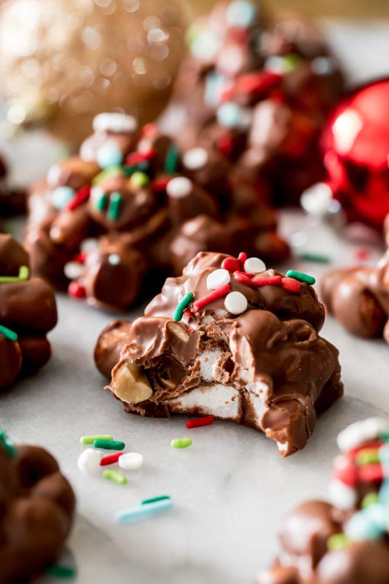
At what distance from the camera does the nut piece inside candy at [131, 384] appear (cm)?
Roughly 22 centimetres.
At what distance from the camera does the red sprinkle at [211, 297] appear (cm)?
Roughly 22 centimetres.
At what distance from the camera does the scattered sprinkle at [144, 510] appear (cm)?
Roughly 20 centimetres.
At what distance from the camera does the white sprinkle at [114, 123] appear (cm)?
Roughly 27 centimetres.
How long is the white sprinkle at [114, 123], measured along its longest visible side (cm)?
Roughly 1 centimetre.
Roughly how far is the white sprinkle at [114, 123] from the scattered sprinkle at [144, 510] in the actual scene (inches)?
Roughly 4 inches.
